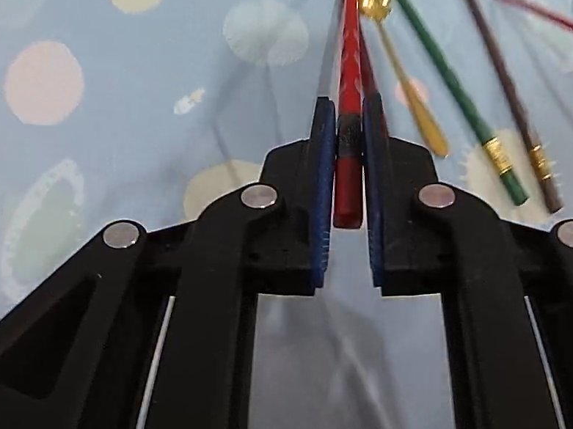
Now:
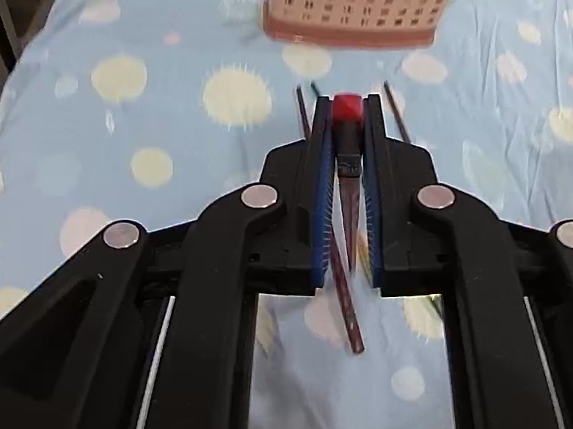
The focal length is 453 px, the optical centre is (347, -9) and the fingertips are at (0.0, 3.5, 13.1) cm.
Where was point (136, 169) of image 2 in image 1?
out of view
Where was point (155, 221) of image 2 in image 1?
[137, 66]
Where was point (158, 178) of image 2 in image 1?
[143, 3]
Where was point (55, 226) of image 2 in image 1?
[7, 65]
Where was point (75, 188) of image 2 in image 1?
[38, 18]
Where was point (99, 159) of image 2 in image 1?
out of view
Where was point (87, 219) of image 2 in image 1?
[47, 55]
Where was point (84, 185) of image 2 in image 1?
[49, 14]
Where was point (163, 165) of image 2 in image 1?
out of view
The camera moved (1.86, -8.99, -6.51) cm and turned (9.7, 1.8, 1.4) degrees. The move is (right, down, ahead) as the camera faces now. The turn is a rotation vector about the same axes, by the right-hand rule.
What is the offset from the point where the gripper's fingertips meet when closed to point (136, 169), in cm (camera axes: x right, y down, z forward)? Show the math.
Same point in image 1: out of view, so can't triangulate
Depth ≈ 29.6 cm
Right of the camera ≈ -16.0 cm
Down from the camera ≈ 13.5 cm
From the fingertips = (right, down, depth) - fingertips = (-16.0, 13.5, 29.6) - (0.0, 3.5, 13.1) = (-16.0, 10.0, 16.5) cm
Between the fingers? no
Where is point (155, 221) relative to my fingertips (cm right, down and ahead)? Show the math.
Same point in image 1: (137, 66)
Lens distortion: too large to triangulate
Depth ≈ 27.0 cm
Right of the camera ≈ -13.7 cm
Down from the camera ≈ 16.3 cm
From the fingertips = (right, down, depth) - fingertips = (-13.7, 16.3, 27.0) - (0.0, 3.5, 13.1) = (-13.7, 12.8, 13.9) cm
Between the fingers? no
